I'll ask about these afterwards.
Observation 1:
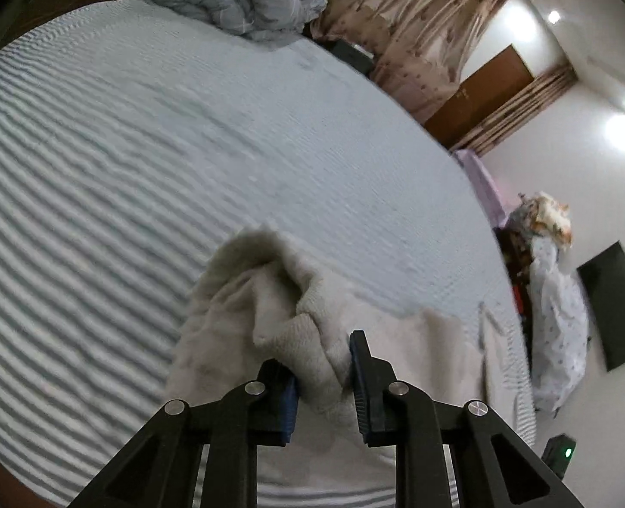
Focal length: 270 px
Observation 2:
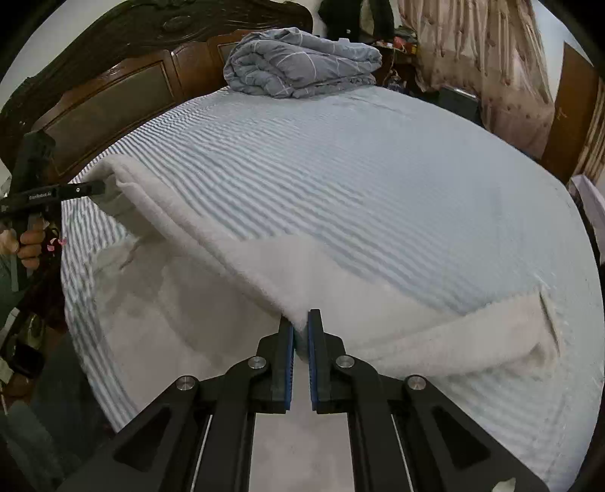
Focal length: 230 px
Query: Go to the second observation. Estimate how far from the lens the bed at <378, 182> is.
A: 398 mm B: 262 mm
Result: A
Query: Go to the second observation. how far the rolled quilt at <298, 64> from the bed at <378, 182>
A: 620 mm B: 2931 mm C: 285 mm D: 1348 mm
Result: A
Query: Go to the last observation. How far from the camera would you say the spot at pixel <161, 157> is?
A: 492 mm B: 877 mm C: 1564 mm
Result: A
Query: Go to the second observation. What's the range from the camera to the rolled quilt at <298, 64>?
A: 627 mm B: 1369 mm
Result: A
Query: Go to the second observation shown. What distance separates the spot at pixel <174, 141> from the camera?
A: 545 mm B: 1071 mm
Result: A
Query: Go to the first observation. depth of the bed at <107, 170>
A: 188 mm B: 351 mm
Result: A
